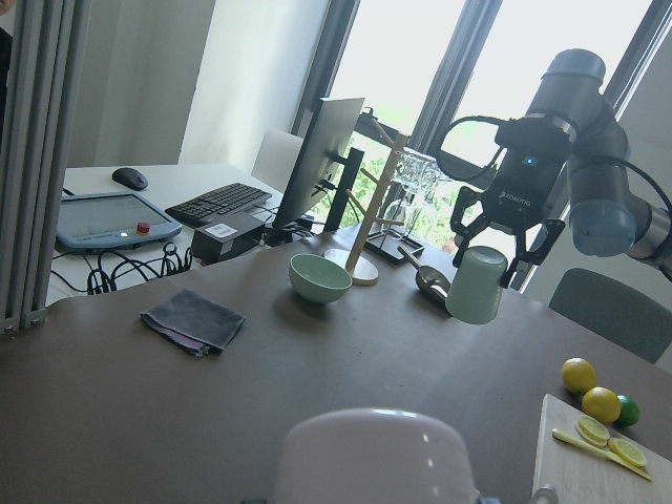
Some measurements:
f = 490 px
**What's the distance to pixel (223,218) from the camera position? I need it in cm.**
129 centimeters

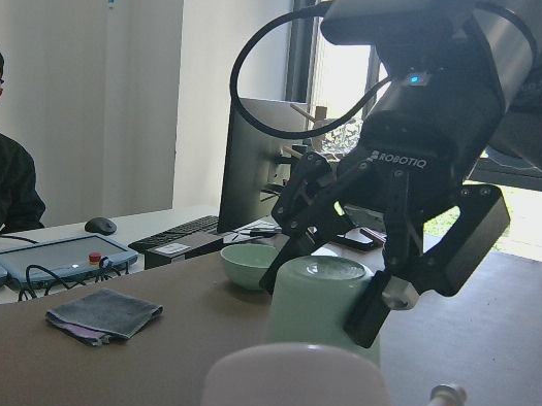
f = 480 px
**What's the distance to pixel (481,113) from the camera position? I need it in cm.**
29 centimeters

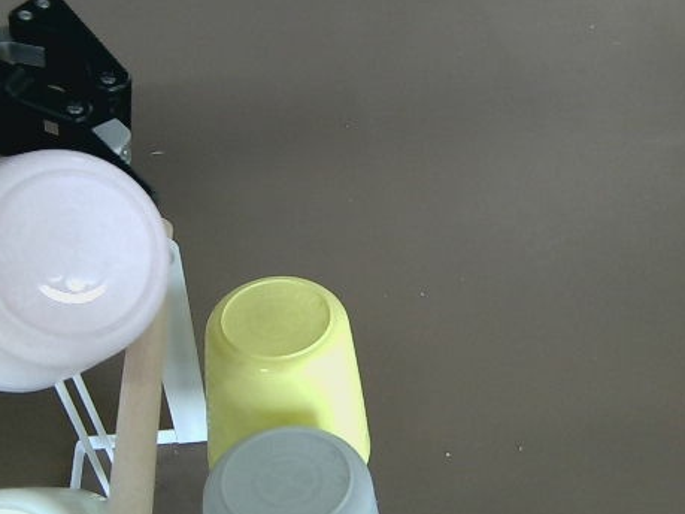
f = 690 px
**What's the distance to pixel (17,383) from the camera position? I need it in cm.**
22 centimeters

